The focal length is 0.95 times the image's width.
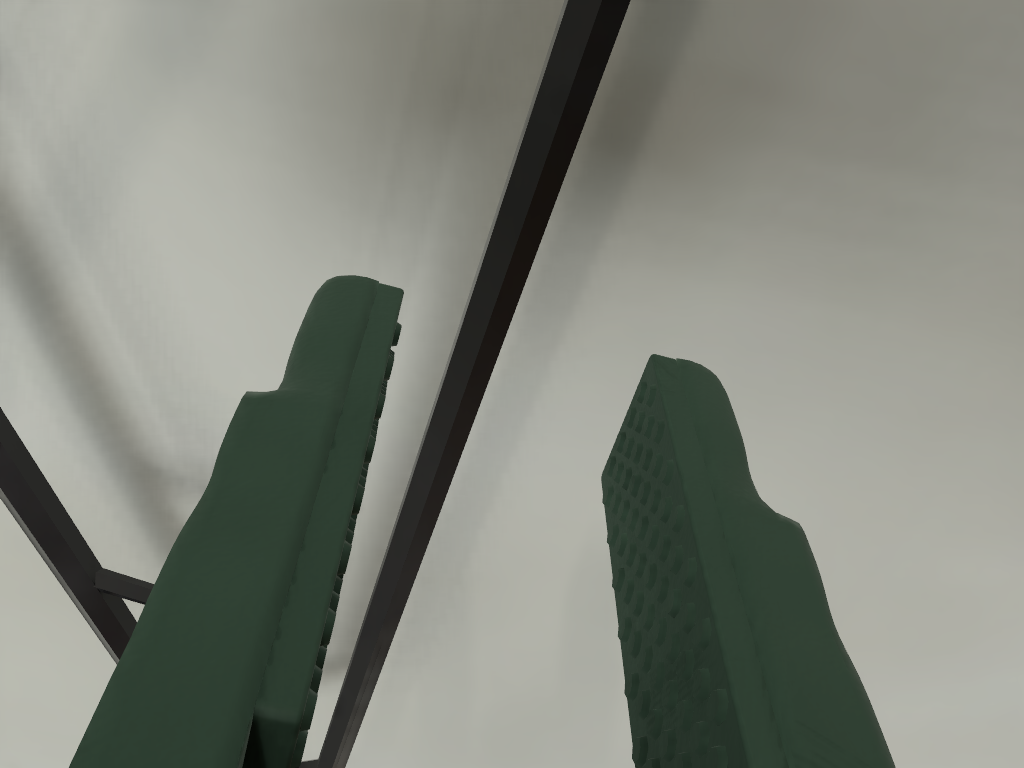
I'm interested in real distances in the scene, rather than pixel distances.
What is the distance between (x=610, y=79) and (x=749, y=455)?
0.108 metres

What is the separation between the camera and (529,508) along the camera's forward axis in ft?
0.882

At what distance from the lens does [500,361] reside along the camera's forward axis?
23.2 centimetres

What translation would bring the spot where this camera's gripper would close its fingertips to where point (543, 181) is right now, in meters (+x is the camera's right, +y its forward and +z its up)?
(0.005, 0.001, 0.024)

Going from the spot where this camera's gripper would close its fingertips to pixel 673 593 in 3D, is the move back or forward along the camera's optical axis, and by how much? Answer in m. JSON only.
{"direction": "back", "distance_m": 0.047}

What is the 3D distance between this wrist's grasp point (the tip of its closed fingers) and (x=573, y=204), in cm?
6.5

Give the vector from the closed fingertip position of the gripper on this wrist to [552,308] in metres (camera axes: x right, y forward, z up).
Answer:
(0.010, 0.074, 0.011)

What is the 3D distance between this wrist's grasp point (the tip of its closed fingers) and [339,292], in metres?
0.034

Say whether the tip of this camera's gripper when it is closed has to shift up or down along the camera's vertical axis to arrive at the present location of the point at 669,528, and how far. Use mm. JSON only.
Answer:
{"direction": "down", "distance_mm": 22}

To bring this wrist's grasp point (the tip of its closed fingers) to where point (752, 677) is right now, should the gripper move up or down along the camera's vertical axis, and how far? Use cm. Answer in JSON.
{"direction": "down", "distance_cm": 3.1}

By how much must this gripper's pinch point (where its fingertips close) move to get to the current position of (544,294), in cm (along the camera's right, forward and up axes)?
(0.8, 7.2, 1.4)

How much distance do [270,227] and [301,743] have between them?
0.508ft

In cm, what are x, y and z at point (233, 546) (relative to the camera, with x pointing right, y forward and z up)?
(-2.2, 7.8, -1.3)

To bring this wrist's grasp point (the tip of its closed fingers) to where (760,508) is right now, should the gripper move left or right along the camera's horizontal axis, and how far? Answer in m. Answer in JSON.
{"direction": "right", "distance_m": 0.027}

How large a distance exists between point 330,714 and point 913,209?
0.872 ft

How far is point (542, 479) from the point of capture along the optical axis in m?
0.260

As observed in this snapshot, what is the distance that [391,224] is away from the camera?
0.208 meters

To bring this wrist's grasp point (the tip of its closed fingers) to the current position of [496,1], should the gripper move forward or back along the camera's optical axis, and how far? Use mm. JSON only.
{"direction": "forward", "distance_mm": 28}

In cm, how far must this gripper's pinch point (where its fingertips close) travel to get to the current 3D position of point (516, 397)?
9.5

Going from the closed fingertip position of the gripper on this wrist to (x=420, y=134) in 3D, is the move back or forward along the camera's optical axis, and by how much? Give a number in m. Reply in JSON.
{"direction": "forward", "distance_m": 0.047}
